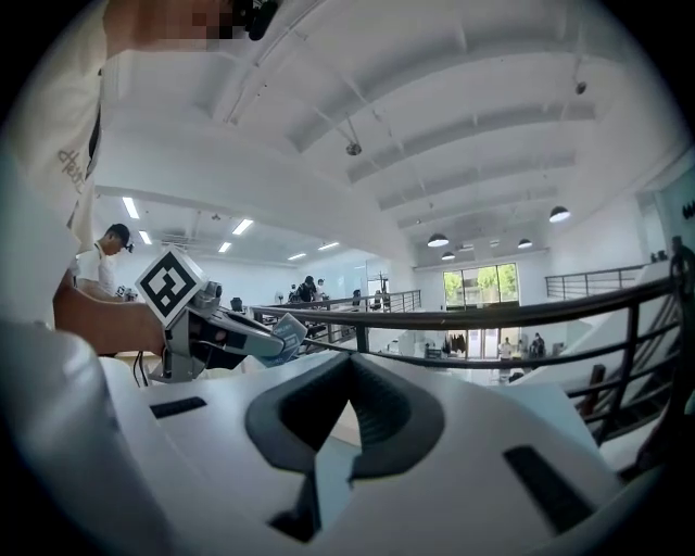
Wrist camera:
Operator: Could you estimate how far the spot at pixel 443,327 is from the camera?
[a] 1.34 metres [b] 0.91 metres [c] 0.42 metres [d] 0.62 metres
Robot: d
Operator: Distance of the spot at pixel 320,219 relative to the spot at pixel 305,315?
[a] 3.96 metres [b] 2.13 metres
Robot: b
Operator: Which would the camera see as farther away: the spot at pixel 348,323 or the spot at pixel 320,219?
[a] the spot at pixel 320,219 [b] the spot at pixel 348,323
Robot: a
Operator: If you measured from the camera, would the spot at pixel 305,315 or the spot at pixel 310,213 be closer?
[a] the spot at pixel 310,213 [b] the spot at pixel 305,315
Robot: b
